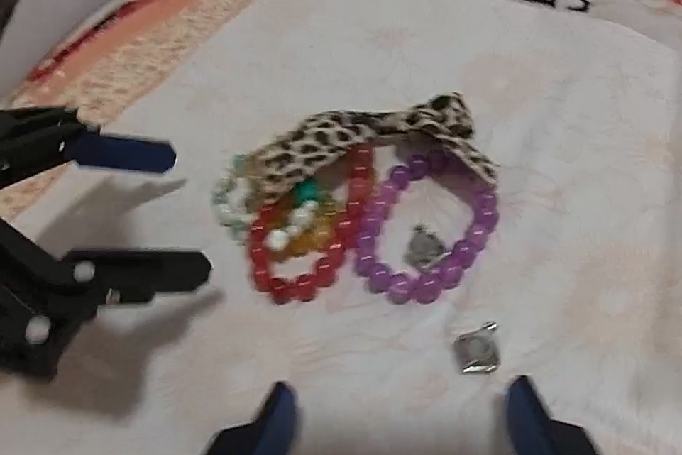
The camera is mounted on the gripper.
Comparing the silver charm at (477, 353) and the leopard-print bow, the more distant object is the leopard-print bow.
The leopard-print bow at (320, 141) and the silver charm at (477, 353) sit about 114 millimeters from each other.
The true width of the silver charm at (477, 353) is 15 millimeters.
